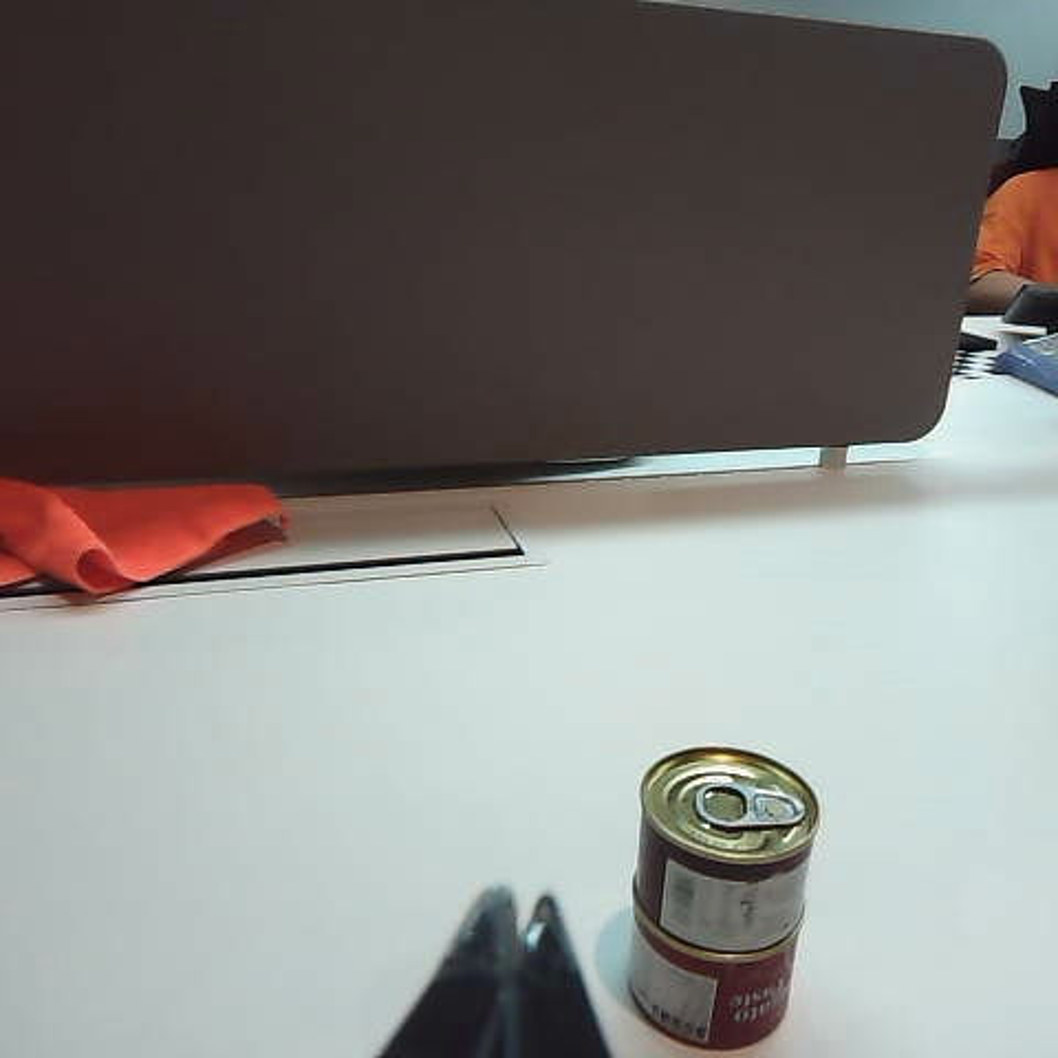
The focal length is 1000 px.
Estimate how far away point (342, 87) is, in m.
0.618
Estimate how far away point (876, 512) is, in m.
0.772
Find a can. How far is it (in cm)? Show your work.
Location: (728, 814)
Endpoints: (721, 951), (732, 751)
Apparent size = √((732 − 721)² + (951 − 751)²) = 200 px
True size ≈ 6.1 cm
Distance from the camera = focal length × true size / apparent size = 1000 × 6.1 / 200 = 30.5 cm
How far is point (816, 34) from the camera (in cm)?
70.1
